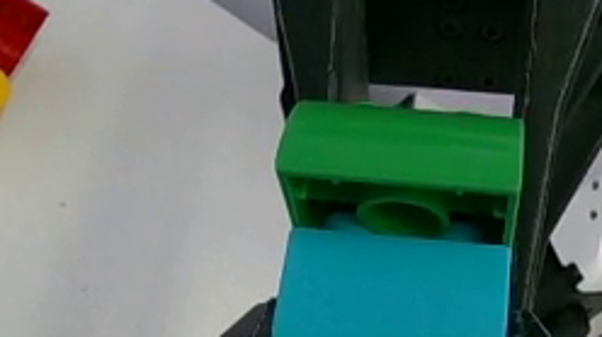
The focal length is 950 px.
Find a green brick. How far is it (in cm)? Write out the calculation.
Position in the image: (418, 170)
Opposite edges: (277, 160), (521, 181)
Span in pixels = √((521 - 277)² + (181 - 160)²) = 245 px
Real span ≈ 3.1 cm
Depth = focal length · real span / span in pixels = 950 · 3.1 / 245 = 12.0 cm
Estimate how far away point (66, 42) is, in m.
0.643
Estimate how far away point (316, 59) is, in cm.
17.8
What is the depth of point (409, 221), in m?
0.133
